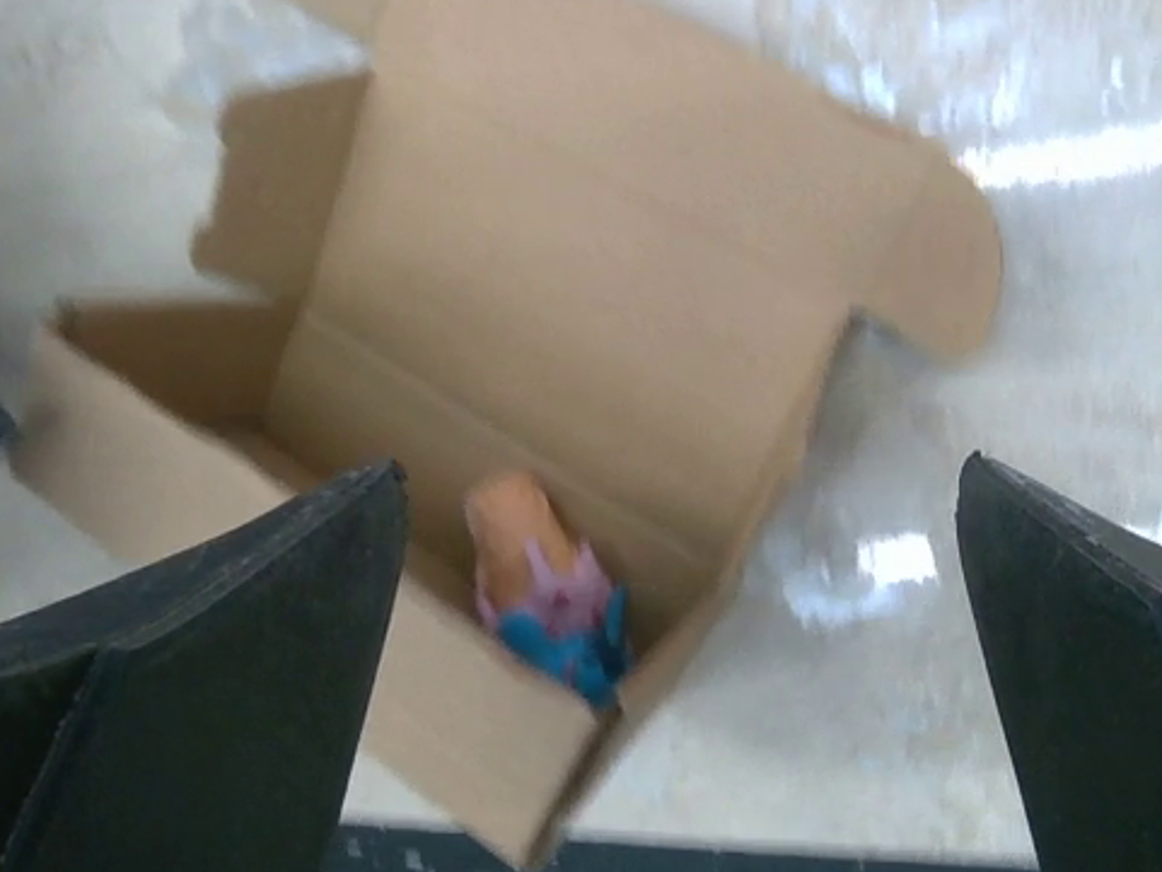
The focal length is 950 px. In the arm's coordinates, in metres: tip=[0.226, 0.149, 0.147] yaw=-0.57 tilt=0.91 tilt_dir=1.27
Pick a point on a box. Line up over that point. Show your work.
Box: at (573, 242)
Where the gripper would land: (832, 423)
Error right in the picture ≈ -0.081 m
Error up in the picture ≈ 0.055 m
Picture right, in the arm's axes = (cos(yaw), sin(yaw)) = (cos(-0.57), sin(-0.57)) = (0.842, -0.540)
Picture up, in the arm's axes = (-sin(yaw), cos(yaw)) = (0.540, 0.842)
Move = error right × picture right + error up × picture up = -0.081 × (0.842, -0.540) + 0.055 × (0.540, 0.842) = (-0.039, 0.090) m
New position = tip + move = (0.226, 0.149) + (-0.039, 0.090) = (0.187, 0.239) m
Length of the move = √((-0.039)² + 0.090²) = 0.098 m
Lined up before moving (within 0.02 m)? 0.098 ≥ 0.02, so no
